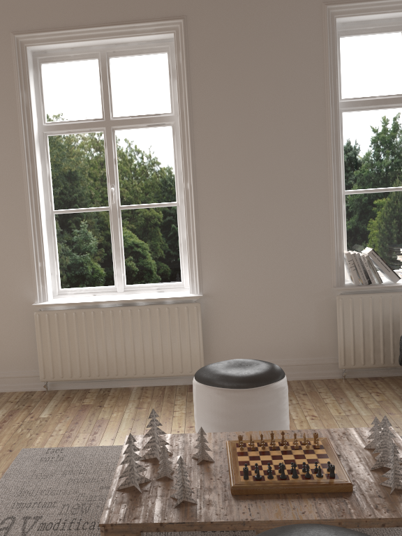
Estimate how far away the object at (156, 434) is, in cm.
257.8
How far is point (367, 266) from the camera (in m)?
4.386
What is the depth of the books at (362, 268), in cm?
443.5
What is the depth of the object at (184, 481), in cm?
219.9
